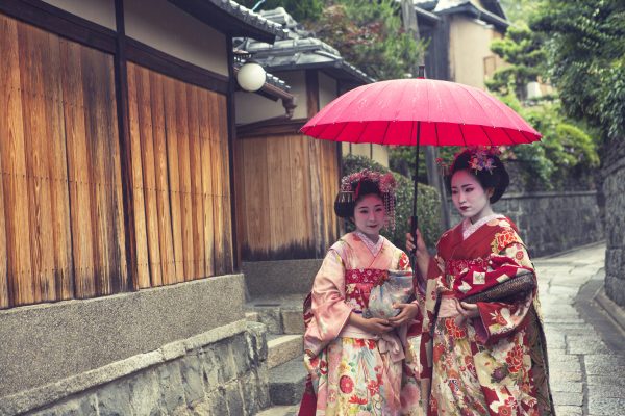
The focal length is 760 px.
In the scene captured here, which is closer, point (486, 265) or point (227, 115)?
point (486, 265)

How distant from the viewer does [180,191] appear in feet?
22.6

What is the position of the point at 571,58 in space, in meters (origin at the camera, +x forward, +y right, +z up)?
(14.62, 4.95, 2.86)

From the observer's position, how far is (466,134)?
17.4 feet

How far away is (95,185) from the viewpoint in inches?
217

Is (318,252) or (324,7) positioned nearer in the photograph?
(318,252)

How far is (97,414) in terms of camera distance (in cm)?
527

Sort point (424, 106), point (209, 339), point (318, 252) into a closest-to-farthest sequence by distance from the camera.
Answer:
point (424, 106) < point (209, 339) < point (318, 252)

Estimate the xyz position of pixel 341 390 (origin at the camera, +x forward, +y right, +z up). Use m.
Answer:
(5.01, 0.19, -1.20)

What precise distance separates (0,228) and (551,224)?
2439cm

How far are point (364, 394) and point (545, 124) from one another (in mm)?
22955

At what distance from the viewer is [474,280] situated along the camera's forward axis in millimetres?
4684

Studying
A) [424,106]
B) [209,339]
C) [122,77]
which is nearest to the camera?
[424,106]

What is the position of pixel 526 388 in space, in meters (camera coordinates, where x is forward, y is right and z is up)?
(4.70, 1.31, -1.11)

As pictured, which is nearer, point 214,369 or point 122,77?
point 122,77

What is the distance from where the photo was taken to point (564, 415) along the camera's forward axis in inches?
282

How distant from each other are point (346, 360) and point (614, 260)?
11.0 m

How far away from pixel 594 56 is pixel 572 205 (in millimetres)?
15144

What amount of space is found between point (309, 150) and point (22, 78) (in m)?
7.52

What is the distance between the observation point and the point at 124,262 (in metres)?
5.88

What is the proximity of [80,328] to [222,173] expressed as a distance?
2.97 meters

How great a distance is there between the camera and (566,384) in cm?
848

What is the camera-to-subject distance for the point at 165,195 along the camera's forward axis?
662cm
